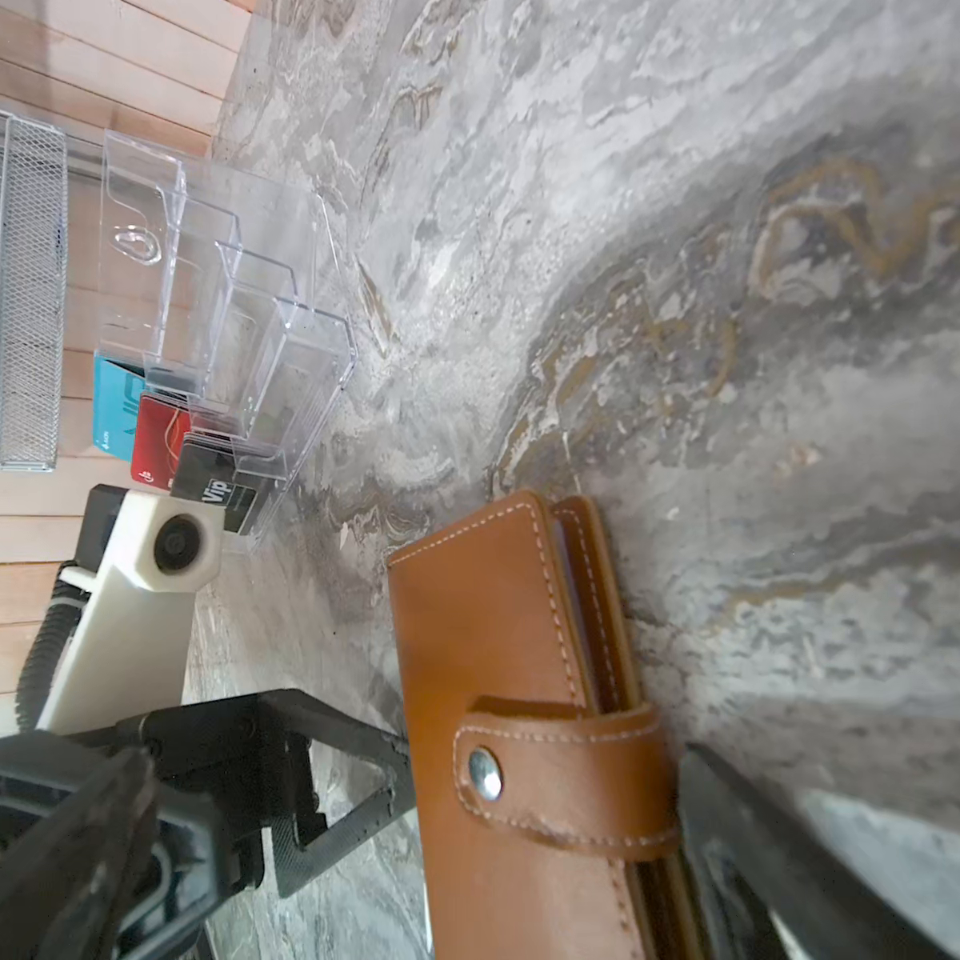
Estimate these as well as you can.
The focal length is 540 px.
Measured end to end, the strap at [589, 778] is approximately 4.3cm.
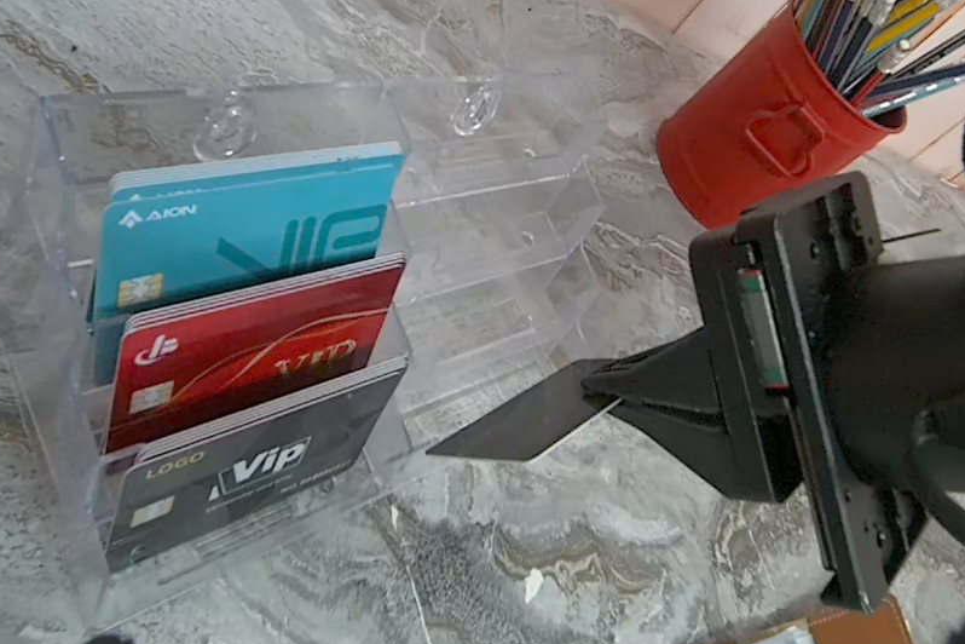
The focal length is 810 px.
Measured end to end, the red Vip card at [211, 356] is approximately 8.1cm.
